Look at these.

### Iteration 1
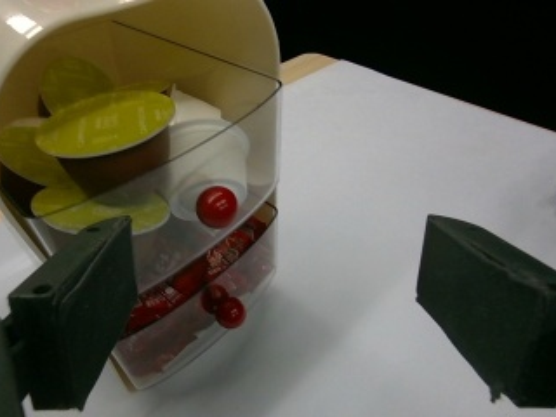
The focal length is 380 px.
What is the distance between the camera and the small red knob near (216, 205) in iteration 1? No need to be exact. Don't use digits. fifteen centimetres

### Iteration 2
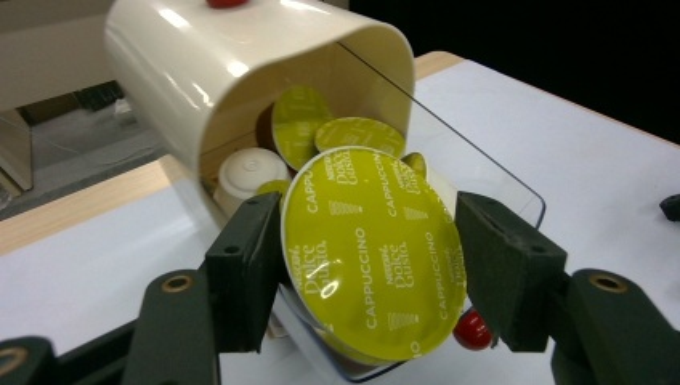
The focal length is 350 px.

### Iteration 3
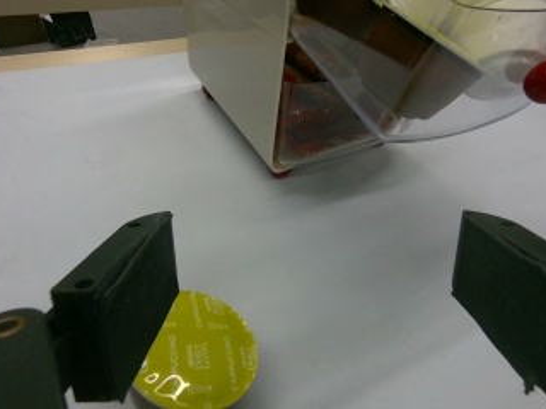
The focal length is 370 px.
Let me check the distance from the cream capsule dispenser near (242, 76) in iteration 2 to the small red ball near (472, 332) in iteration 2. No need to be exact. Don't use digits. fourteen centimetres
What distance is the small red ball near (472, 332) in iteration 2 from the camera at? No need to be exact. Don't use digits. fourteen centimetres
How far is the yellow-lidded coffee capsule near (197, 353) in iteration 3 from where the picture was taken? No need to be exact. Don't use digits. fourteen centimetres
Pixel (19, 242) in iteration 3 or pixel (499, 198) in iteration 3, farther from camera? pixel (499, 198) in iteration 3
